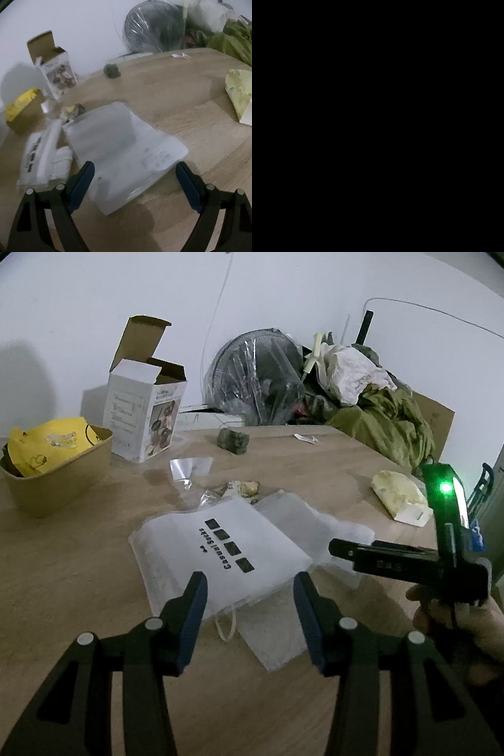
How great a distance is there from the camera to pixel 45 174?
0.424ft

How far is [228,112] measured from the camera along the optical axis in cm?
15.1

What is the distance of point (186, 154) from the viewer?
0.129 meters

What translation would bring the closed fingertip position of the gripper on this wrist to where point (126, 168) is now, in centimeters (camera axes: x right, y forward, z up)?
(-1.1, 0.6, -1.0)

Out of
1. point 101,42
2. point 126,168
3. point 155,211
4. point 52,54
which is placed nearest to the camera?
point 155,211

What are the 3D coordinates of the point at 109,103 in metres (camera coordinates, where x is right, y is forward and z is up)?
(-0.034, 0.237, 0.046)

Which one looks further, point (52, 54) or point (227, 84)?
point (52, 54)

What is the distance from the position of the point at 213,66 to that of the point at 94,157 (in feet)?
1.419

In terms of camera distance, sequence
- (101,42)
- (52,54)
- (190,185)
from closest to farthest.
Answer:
1. (190,185)
2. (52,54)
3. (101,42)

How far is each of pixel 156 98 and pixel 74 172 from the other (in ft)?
0.635

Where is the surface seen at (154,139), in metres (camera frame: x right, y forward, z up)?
(0.038, 0.154, -0.018)

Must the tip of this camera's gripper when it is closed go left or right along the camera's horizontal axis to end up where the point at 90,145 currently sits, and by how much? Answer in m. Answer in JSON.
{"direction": "left", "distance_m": 0.063}

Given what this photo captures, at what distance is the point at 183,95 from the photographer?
0.693 ft

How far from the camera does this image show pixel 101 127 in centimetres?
18.8

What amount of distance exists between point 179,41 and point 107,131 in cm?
66.4

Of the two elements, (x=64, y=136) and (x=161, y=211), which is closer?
(x=161, y=211)

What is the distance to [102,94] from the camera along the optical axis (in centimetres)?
27.1

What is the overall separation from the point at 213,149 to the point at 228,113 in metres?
0.086

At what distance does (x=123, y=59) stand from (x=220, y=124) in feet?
2.264

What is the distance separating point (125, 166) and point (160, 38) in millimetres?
682

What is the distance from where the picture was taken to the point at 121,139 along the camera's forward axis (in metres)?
0.165

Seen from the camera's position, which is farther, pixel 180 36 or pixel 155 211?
pixel 180 36

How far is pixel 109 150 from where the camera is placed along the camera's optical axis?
15.6 cm

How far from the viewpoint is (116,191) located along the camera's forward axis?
117 millimetres

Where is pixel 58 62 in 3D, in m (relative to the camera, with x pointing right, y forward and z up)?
(-0.206, 0.274, 0.187)

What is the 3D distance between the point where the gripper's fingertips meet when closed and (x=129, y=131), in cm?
5.7

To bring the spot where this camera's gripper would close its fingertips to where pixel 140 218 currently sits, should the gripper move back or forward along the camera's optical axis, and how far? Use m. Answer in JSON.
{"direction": "back", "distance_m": 0.036}
